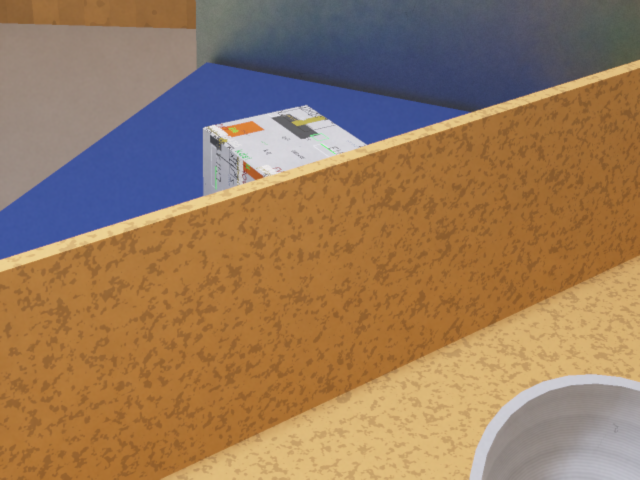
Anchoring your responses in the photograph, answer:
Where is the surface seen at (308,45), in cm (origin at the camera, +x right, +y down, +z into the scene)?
(-0.8, -14.2, 82.6)

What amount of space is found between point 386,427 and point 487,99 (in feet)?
1.200

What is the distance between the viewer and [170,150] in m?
0.721

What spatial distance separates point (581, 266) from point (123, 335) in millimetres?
277

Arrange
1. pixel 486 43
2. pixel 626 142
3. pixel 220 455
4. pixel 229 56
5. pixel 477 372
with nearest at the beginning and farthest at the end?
1. pixel 220 455
2. pixel 477 372
3. pixel 626 142
4. pixel 486 43
5. pixel 229 56

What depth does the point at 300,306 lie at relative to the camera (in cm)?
46.3

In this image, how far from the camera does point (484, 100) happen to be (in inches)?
31.27

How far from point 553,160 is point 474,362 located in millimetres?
102

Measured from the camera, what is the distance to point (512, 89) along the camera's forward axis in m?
0.783

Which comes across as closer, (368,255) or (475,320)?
(368,255)

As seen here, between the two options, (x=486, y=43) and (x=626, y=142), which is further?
(x=486, y=43)

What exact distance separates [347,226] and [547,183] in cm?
12.6

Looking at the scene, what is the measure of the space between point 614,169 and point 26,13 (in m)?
3.196

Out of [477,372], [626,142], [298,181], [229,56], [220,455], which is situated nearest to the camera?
[298,181]

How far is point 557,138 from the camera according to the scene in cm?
52.8

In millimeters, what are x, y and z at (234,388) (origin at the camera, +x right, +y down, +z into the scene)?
(-35, 60, 458)

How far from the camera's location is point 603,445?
0.321 meters

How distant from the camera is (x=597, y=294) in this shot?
0.587m

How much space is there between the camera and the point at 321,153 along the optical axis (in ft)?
1.838

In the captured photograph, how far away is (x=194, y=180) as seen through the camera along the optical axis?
27.02 inches

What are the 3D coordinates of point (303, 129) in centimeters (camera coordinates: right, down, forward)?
(-0.9, -5.7, 58.4)

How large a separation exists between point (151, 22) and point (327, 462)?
321.3 centimetres

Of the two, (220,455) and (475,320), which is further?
(475,320)
